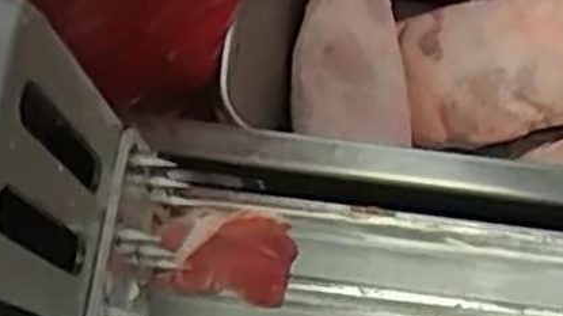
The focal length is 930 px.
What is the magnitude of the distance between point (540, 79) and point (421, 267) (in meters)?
0.76

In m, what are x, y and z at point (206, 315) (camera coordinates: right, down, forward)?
(-0.041, 0.086, 0.515)

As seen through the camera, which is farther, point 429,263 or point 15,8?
point 429,263

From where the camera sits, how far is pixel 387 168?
0.55 meters

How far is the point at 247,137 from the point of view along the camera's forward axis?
56.2 cm

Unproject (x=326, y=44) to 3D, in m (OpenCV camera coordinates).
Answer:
(0.056, -0.142, 1.153)

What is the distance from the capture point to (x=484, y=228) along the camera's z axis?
1.730 ft

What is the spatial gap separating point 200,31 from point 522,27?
623 millimetres

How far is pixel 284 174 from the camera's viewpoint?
1.799 ft

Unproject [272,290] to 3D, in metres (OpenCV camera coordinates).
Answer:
(-0.005, 0.074, 0.521)

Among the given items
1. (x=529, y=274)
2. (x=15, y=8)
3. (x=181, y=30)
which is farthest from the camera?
(x=181, y=30)

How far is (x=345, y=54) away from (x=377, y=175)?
628 millimetres

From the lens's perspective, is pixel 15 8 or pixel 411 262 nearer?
pixel 15 8

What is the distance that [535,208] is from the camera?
0.54 meters

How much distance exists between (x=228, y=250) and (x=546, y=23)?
844 millimetres

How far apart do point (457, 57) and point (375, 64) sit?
15.0cm

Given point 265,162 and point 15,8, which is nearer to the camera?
point 15,8

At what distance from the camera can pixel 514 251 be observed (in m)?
0.52

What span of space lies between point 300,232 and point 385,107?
0.65 meters

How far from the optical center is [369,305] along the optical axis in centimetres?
51.7

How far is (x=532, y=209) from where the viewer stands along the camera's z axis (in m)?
0.54

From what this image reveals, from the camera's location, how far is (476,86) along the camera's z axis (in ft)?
4.05

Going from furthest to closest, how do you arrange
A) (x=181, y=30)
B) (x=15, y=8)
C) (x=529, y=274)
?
(x=181, y=30), (x=529, y=274), (x=15, y=8)
